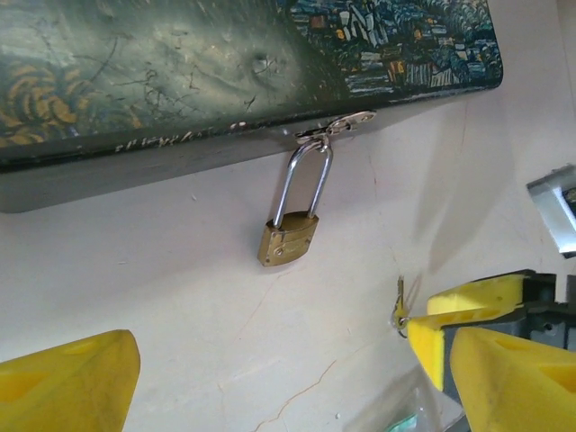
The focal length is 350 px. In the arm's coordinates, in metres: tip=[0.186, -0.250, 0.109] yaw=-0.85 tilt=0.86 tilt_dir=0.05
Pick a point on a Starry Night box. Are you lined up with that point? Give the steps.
Starry Night box: at (180, 63)
Going straight down, the gripper lands at: (182, 315)
Error right in the image ~ -0.032 m
Error up in the image ~ 0.072 m
Image right, in the arm's axes = (cos(yaw), sin(yaw)) = (cos(-0.85), sin(-0.85)) = (0.660, -0.751)
Image up, in the arm's axes = (-sin(yaw), cos(yaw)) = (0.751, 0.660)
Move = error right * image right + error up * image up = -0.032 * (0.660, -0.751) + 0.072 * (0.751, 0.660) = (0.033, 0.072) m
Goal = tip + move = (0.186, -0.250) + (0.033, 0.072) = (0.219, -0.178) m
Length of the move = sqrt(0.033**2 + 0.072**2) = 0.079 m
Lined up (within 0.02 m)? 0.079 >= 0.02, so no
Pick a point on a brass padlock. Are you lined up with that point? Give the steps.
Brass padlock: at (288, 241)
Going straight down, the gripper lands at: (182, 315)
Error right in the image ~ 0.045 m
Error up in the image ~ 0.036 m
Image right, in the arm's axes = (cos(yaw), sin(yaw)) = (cos(-0.85), sin(-0.85)) = (0.660, -0.751)
Image up, in the arm's axes = (-sin(yaw), cos(yaw)) = (0.751, 0.660)
Move = error right * image right + error up * image up = 0.045 * (0.660, -0.751) + 0.036 * (0.751, 0.660) = (0.057, -0.010) m
Goal = tip + move = (0.186, -0.250) + (0.057, -0.010) = (0.243, -0.260) m
Length of the move = sqrt(0.057**2 + (-0.010)**2) = 0.058 m
Lined up (within 0.02 m)? 0.058 >= 0.02, so no
